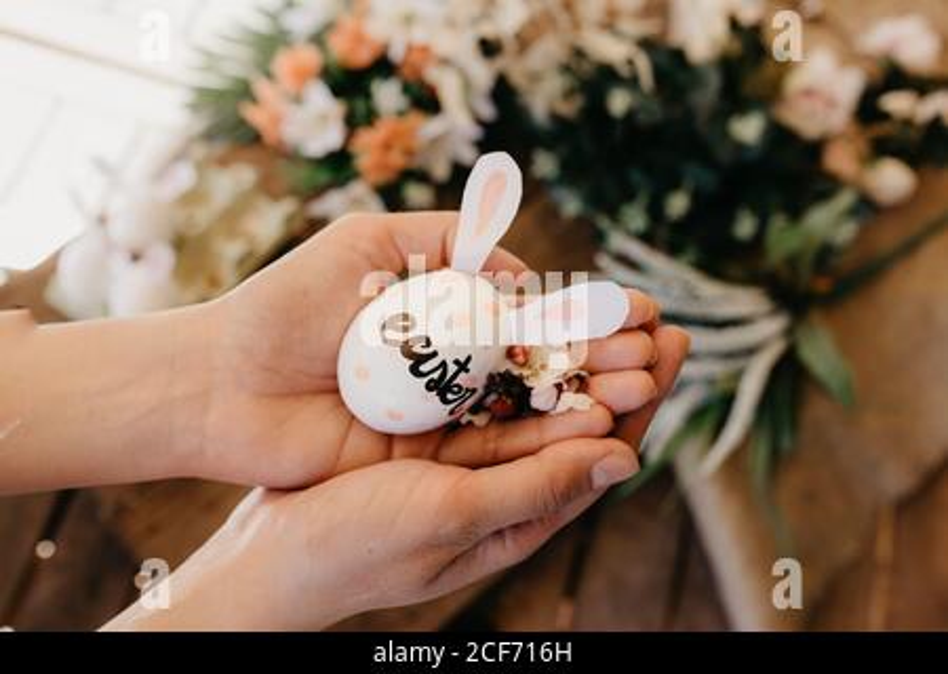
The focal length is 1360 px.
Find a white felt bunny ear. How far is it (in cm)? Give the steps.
Location: (571, 314)
Opposite edges: (510, 329), (626, 300)
Apparent span = sqrt((626 - 510)^2 + (329 - 300)^2) = 120 px
Actual span ≈ 3.9 cm
Depth = focal length * actual span / apparent span = 1360 * 3.9 / 120 = 44.2 cm
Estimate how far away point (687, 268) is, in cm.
63.9
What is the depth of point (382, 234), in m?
0.489
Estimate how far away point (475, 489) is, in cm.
44.6
